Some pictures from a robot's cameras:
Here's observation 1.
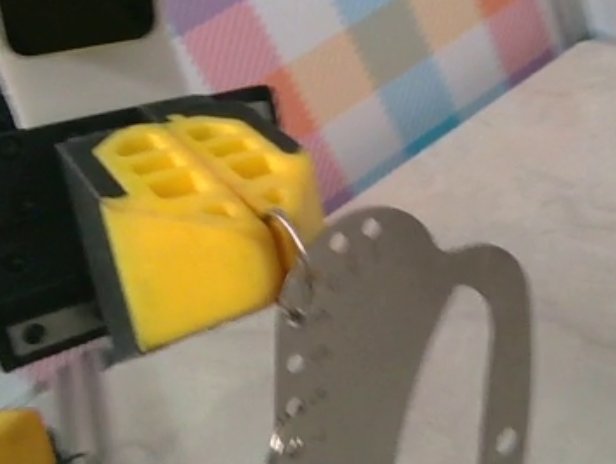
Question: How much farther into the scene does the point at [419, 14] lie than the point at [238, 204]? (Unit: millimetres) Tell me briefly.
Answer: Roughly 671 millimetres farther from the camera.

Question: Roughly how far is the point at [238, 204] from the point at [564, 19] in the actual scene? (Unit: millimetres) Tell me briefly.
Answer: Best guess: 859 millimetres.

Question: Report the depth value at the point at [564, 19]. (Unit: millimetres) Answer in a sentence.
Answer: I'd estimate 872 millimetres.

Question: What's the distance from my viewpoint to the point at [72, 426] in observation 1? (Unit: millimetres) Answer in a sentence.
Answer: It's roughly 703 millimetres from the lens.

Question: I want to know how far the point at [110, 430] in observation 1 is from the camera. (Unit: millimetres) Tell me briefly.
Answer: 669 millimetres from the camera.

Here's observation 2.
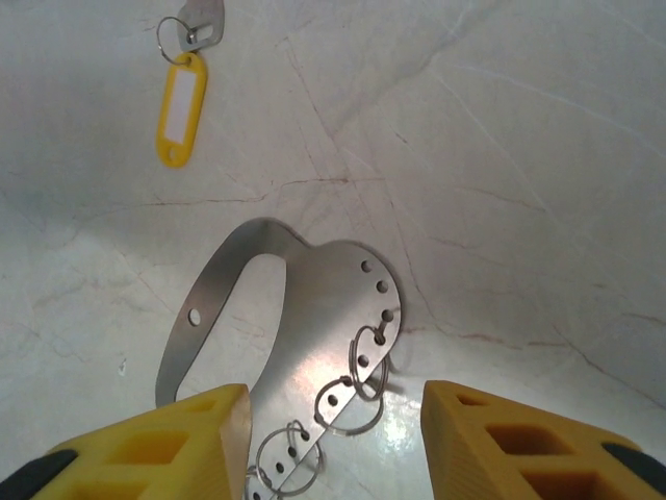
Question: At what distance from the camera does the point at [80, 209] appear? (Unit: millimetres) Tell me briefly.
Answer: Around 224 millimetres.

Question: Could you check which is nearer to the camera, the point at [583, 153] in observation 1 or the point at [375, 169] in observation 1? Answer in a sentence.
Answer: The point at [583, 153] in observation 1 is closer.

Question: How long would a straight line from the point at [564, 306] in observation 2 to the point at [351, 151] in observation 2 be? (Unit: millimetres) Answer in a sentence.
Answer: I get 79 millimetres.

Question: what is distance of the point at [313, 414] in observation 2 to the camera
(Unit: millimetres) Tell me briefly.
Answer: Maybe 152 millimetres.

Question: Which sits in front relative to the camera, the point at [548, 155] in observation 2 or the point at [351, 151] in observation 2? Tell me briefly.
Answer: The point at [548, 155] in observation 2.

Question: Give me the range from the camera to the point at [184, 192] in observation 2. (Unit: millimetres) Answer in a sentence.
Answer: The point at [184, 192] in observation 2 sits about 181 millimetres away.

